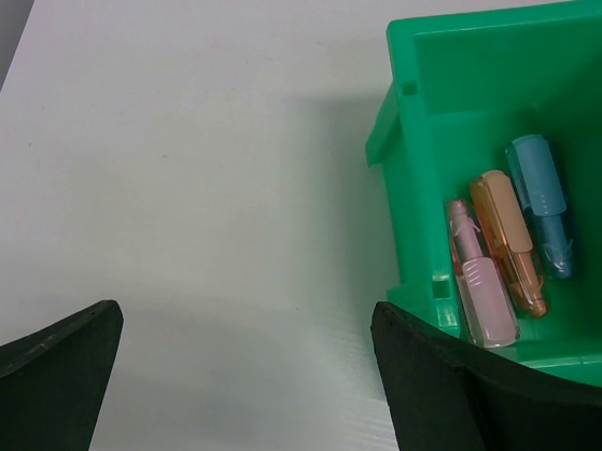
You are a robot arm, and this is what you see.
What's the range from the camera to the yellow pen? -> 231 mm
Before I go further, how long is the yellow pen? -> 83 mm
